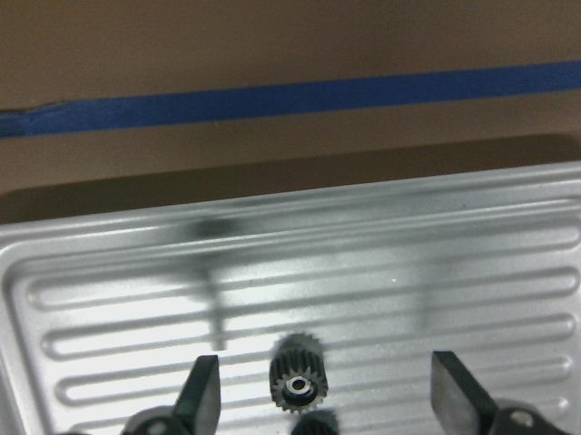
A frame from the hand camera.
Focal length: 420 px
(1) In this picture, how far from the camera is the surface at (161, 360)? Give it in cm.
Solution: The surface at (161, 360) sits about 16.2 centimeters away.
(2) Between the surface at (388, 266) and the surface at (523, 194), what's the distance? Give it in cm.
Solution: Best guess: 5.7 centimeters.
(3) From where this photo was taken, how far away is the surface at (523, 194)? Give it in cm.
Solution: About 15.7 centimeters from the camera.
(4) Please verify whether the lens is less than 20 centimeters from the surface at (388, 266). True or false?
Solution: True
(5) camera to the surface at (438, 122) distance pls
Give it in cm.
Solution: Its depth is about 15.1 centimeters.
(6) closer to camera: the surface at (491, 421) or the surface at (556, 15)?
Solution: Should be the surface at (491, 421).
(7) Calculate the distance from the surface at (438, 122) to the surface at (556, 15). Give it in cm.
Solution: Looks like 5.4 centimeters.
